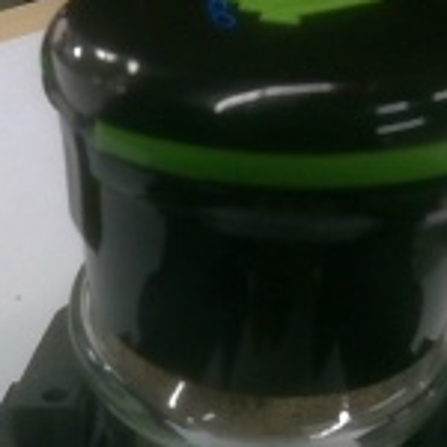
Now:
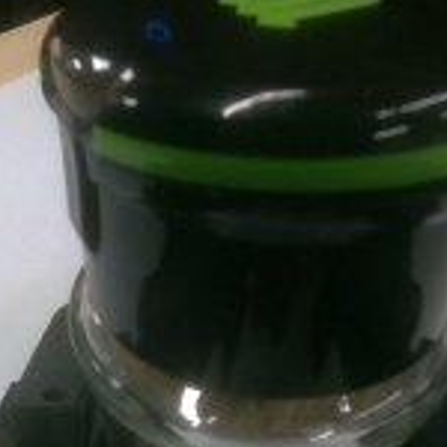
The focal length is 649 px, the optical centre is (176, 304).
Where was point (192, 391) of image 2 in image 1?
moved
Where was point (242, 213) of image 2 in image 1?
on the gripper
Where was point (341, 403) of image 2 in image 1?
on the gripper
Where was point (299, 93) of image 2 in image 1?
on the gripper
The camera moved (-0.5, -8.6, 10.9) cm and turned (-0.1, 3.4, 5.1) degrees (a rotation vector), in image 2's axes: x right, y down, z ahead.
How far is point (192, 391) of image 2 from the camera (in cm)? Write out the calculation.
Same point in image 1: it moved, so can't triangulate
Depth ≈ 5.8 cm
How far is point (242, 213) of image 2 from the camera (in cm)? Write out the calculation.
Same point in image 1: it moves with the camera, so can't triangulate
Depth ≈ 4.3 cm
